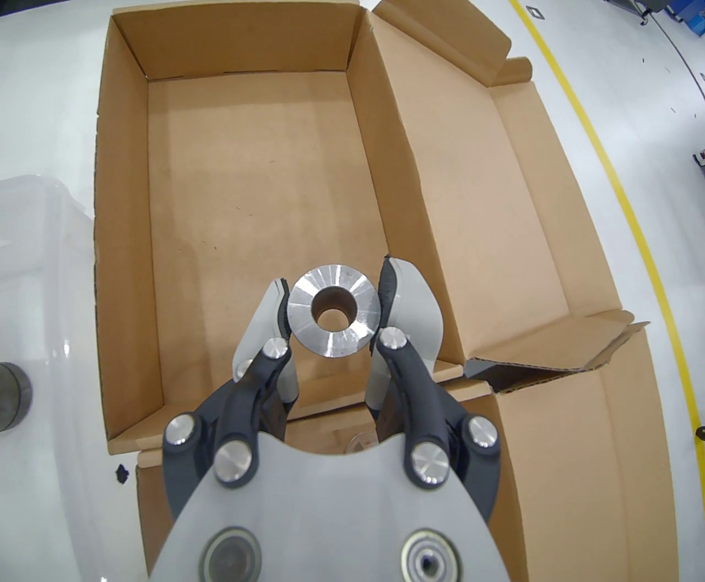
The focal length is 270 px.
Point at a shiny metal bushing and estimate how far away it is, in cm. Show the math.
Position in the image: (339, 287)
Opposite edges: (288, 319), (379, 303)
Size in pixels = √((379 − 288)² + (319 − 303)²) = 92 px
Actual size ≈ 3.9 cm
Depth = focal length × actual size / size in pixels = 270 × 3.9 / 92 = 11.4 cm
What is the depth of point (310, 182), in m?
0.249
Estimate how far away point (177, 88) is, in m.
0.248
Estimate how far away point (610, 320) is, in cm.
23.7
